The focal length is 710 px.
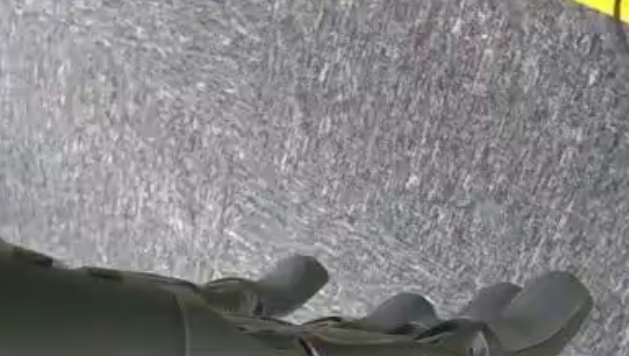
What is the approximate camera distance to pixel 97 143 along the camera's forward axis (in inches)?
41.29

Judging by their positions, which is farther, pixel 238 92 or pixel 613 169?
pixel 238 92

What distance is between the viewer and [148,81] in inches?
37.62

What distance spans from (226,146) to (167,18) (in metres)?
0.173

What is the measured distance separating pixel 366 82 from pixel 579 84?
23.0cm

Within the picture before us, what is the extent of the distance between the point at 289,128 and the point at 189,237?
251 mm

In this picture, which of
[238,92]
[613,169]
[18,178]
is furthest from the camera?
[18,178]

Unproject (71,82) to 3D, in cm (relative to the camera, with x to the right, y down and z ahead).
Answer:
(-33.8, -13.3, 104.4)

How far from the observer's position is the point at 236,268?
37.95 inches

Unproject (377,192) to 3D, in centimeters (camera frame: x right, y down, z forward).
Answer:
(7.3, 1.7, 79.7)

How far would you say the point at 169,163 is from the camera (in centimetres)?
97.6

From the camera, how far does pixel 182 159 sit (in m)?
0.960

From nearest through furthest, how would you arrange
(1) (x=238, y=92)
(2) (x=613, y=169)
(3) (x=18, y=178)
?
(2) (x=613, y=169)
(1) (x=238, y=92)
(3) (x=18, y=178)

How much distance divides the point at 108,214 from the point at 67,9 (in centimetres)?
29.4

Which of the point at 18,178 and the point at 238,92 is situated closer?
the point at 238,92

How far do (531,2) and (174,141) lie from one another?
51.1 centimetres

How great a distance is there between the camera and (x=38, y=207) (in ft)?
3.856

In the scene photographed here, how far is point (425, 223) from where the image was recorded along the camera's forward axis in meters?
0.774

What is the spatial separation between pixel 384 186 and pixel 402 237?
0.061 metres

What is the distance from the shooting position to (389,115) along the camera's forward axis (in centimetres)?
76.1

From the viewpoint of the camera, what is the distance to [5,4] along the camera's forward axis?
42.77 inches

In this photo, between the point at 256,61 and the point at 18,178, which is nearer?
the point at 256,61

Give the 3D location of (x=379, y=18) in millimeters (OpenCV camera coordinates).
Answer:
(68, -164, 734)
